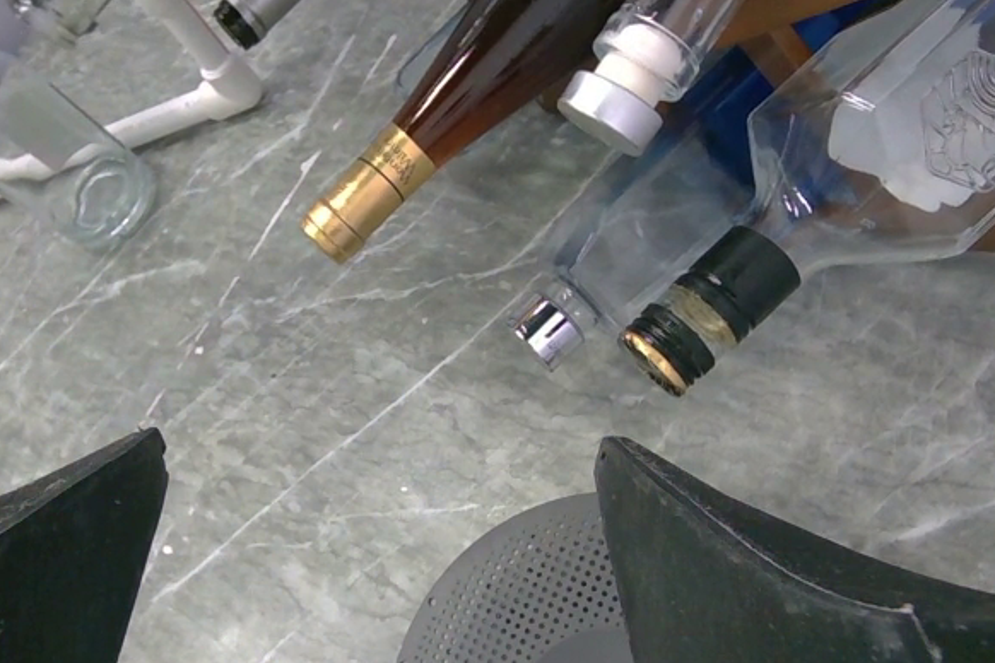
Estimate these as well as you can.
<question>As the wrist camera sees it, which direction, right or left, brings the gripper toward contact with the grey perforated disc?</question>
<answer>right</answer>
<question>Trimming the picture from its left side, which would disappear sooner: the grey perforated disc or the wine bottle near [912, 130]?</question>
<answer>the grey perforated disc</answer>
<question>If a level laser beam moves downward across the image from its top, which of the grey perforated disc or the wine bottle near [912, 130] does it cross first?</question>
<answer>the wine bottle</answer>
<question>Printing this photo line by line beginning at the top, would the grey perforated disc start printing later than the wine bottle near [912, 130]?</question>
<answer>yes</answer>
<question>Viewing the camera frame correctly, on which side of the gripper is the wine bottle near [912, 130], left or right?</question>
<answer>right</answer>
